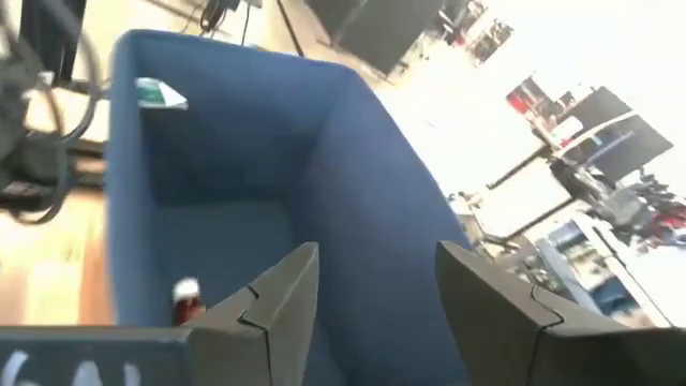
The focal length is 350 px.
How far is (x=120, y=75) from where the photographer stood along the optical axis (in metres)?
0.294

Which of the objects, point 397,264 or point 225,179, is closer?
point 397,264

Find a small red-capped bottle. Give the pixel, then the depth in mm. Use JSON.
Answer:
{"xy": [189, 300], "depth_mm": 380}

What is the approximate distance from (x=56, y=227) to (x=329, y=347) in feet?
1.220

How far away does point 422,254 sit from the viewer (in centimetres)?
37.7

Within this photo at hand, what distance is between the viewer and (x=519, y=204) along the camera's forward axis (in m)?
3.017

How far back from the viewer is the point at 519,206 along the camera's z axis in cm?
301.4

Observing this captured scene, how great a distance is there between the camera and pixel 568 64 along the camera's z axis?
3.546 meters

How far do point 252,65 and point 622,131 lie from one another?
284.2 centimetres

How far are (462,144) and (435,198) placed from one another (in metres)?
4.149

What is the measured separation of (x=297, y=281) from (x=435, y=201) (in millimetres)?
313

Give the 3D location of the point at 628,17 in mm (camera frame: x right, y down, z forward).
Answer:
(2604, -1627, 3172)

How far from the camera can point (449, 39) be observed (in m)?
4.671

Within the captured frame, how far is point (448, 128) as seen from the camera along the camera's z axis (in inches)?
170.35

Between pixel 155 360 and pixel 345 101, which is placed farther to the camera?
pixel 345 101

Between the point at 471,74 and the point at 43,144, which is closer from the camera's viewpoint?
the point at 43,144

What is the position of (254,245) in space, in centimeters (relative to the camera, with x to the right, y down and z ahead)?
(-13.7, 7.6, 53.0)

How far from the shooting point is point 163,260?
17.69 inches
